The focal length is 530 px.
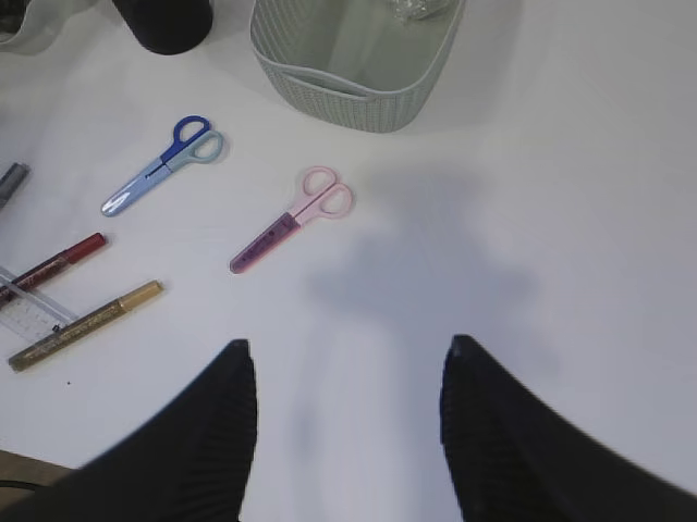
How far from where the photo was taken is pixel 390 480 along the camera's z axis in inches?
15.86

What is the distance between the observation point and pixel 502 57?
1.654ft

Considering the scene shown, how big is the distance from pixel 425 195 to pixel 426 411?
7.10 inches

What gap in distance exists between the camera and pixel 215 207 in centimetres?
47.4

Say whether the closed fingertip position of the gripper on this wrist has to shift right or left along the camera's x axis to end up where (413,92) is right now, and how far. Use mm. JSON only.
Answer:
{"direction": "right", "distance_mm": 49}

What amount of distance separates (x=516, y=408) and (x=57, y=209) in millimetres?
490

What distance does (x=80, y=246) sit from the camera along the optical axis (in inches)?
17.94

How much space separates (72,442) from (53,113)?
0.979 ft

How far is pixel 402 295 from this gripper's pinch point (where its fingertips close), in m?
0.325

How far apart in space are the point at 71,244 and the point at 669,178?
0.519 meters

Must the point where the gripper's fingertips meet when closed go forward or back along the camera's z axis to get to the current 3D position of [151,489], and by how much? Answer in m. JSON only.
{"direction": "back", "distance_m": 0.055}

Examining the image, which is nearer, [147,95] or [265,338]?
[265,338]

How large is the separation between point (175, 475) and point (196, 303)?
39.4 centimetres

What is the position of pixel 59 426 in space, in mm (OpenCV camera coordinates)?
(-230, 148, 425)

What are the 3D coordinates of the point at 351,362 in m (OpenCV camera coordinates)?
(0.001, 0.098, 0.429)

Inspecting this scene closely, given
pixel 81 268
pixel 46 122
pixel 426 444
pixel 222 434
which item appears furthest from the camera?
pixel 46 122

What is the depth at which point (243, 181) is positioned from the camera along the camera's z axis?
18.89 inches

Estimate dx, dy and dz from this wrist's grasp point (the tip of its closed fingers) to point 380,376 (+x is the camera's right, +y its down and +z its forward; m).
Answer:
(0.025, 0.083, 0.303)

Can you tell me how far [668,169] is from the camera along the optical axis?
46.3 cm

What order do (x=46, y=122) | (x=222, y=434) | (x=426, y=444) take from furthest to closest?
(x=46, y=122), (x=426, y=444), (x=222, y=434)

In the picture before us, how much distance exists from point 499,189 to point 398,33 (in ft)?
0.596

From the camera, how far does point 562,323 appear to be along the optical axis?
43.0 cm

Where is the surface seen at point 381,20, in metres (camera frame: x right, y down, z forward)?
(0.030, -0.213, 0.518)

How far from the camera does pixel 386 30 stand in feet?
1.688

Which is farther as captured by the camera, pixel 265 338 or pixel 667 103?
pixel 667 103

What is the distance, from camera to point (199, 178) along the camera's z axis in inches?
18.99
